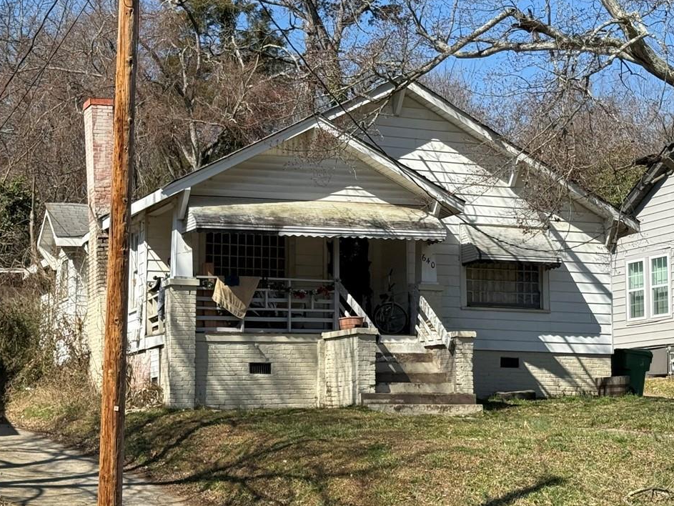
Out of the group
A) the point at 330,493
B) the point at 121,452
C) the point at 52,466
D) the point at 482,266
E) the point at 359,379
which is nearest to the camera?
the point at 121,452

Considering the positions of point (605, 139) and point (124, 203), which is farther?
point (605, 139)

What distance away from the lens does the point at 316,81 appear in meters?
17.8

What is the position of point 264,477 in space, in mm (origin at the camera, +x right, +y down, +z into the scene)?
(-892, 2777, 12969)

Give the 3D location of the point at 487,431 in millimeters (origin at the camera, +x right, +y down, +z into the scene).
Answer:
(2111, 2508, 14743)

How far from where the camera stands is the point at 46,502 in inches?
490

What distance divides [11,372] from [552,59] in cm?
1327

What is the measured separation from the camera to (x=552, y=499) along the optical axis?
1132 centimetres

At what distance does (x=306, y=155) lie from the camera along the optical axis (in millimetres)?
19307

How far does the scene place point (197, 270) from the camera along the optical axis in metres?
20.4

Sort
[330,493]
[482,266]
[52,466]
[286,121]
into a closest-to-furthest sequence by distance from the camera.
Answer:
[330,493]
[52,466]
[482,266]
[286,121]

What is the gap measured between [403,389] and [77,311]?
827 centimetres

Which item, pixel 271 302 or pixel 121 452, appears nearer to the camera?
pixel 121 452

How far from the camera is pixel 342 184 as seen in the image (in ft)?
66.3

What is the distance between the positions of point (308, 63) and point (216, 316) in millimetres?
4842

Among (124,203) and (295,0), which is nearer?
(124,203)

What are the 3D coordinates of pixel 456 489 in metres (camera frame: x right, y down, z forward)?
(1.34, 2.65, 11.74)

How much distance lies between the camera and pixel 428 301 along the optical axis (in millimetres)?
20359

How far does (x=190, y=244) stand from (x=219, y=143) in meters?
15.1

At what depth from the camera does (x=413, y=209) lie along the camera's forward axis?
20351 millimetres

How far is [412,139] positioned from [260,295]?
476 cm

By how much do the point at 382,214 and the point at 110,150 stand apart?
579 centimetres

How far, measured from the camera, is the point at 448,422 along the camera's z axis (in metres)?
16.2
